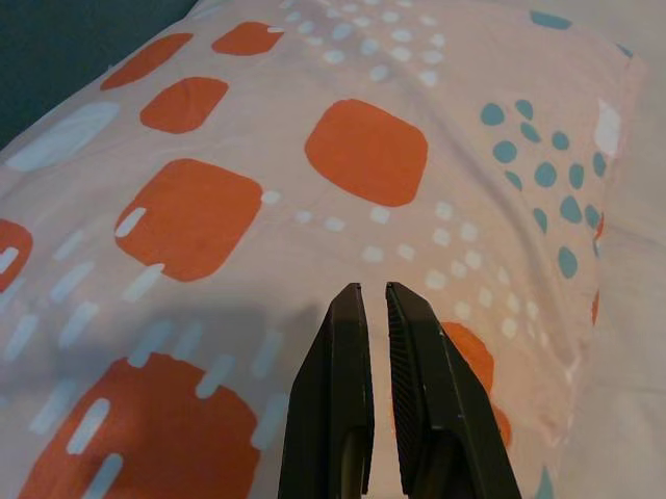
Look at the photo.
From this vantage point, how far off is the surface at <263, 150>? (Unit: cm) Answer in JSON. -> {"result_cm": 19}
I'd like to know how much farther the surface at <177, 137> is than the surface at <219, 317> from where the camera is. (Unit: cm) Answer in JSON. -> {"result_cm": 5}
How much distance separates the camera from the surface at <68, 381>? (Unit: cm) Answer in JSON. -> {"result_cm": 13}
Judge whether the surface at <388, 210> lies more than 10 cm away from the camera. Answer in JSON. -> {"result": true}
Depth comparison between the surface at <68, 394> and the surface at <498, 218>: which is farther? Answer in JSON. -> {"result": "surface at <498, 218>"}
